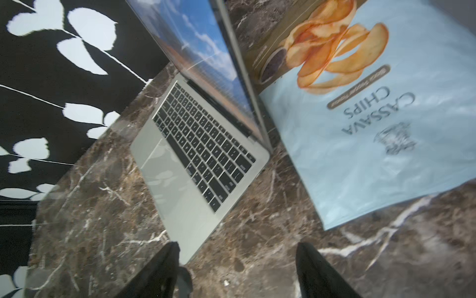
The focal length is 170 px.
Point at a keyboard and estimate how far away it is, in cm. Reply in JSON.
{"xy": [217, 162], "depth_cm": 28.0}
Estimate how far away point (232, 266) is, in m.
0.234
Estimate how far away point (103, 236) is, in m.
0.399
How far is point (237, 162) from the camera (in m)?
0.260
